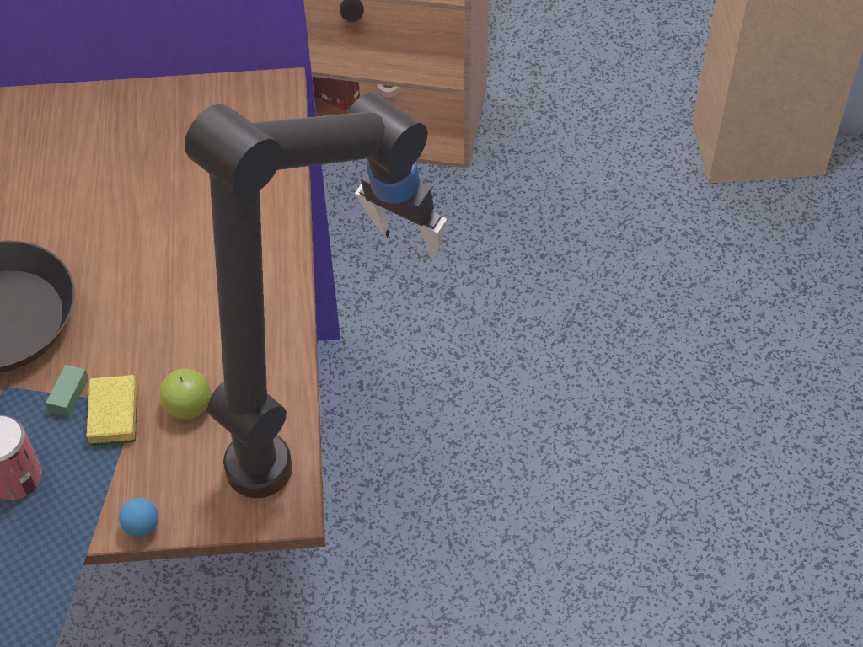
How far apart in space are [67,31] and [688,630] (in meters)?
1.563

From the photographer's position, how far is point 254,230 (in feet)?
5.378

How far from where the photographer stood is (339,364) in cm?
313.1

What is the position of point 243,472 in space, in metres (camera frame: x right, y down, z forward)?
(-0.257, 0.204, 2.001)

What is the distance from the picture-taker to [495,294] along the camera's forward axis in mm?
3237

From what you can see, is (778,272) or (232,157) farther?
(778,272)

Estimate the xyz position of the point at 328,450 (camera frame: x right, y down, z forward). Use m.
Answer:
(-0.213, 0.261, 3.004)

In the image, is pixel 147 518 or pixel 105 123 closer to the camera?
pixel 147 518

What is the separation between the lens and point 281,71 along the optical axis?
8.233 feet

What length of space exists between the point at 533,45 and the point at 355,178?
625 millimetres

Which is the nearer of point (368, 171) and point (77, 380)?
point (368, 171)

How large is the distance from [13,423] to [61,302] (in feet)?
0.996

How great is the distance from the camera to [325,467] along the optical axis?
2980mm

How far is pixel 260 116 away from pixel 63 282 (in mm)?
459

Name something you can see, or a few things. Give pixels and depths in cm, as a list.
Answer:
- sponge (112, 410): 207.1 cm

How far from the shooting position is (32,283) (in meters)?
2.238

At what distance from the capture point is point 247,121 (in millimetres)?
1558

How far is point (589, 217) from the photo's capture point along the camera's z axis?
3.364 m
